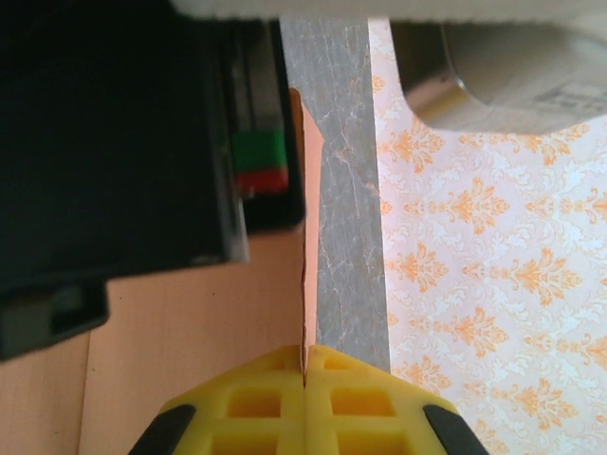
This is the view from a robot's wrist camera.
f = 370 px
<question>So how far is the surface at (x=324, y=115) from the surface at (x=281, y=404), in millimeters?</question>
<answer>Roughly 279 mm</answer>
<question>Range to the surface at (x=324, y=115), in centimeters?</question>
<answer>Roughly 31.5 cm</answer>
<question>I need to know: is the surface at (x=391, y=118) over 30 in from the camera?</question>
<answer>No</answer>
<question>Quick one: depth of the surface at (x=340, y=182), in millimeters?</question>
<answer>Roughly 341 mm</answer>
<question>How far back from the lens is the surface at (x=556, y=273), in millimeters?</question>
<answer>Roughly 364 mm</answer>
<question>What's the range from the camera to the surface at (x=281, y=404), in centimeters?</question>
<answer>Roughly 6.7 cm</answer>
